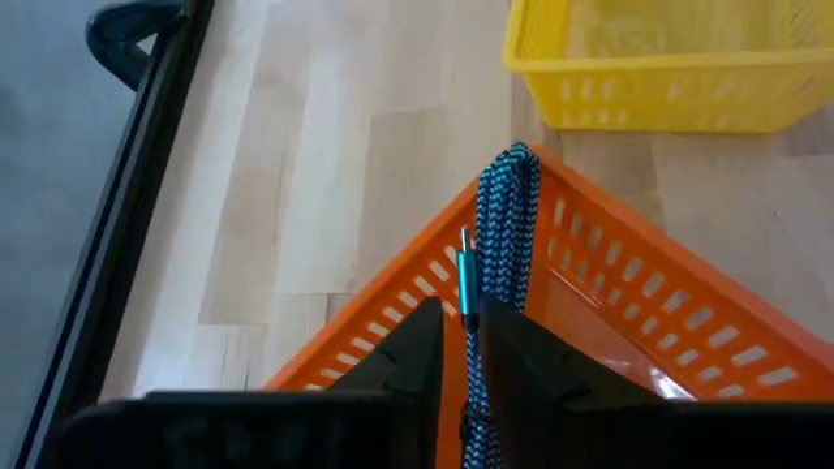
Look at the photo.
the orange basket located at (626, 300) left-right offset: Right 54 mm.
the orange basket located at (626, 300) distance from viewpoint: 132 mm.
